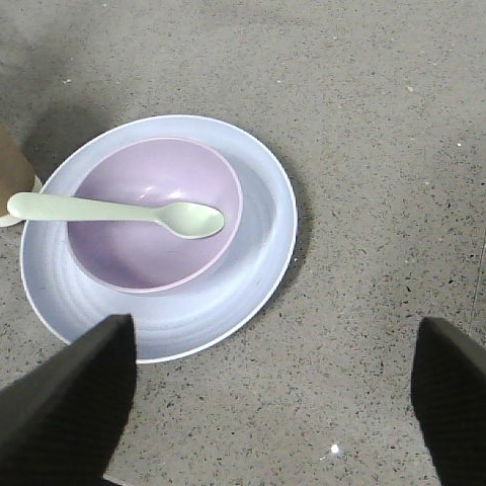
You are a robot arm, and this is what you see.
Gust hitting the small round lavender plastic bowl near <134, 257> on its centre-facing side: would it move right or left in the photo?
Left
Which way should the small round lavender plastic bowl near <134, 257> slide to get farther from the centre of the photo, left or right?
Left
